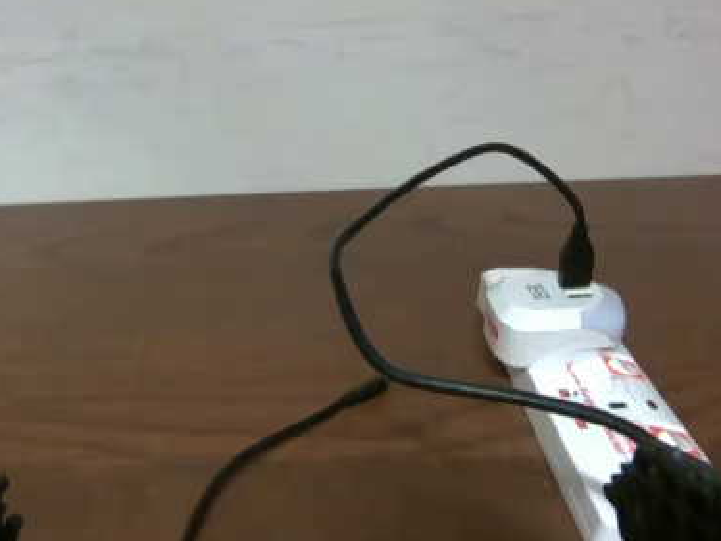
**Question:** From this vantage point, how far off is the strip at (587, 426)?
**Answer:** 309 millimeters

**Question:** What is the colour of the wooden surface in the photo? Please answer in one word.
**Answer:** Brown

**Question:** At what distance from the camera does the pale wall at (258, 60) appear?
**Answer:** 554 millimeters

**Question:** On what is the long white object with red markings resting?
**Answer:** It is resting on the wooden surface.

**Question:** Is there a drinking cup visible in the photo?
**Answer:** No, there is no drinking cup visible in the photo.

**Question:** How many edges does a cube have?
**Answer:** Twelve edges

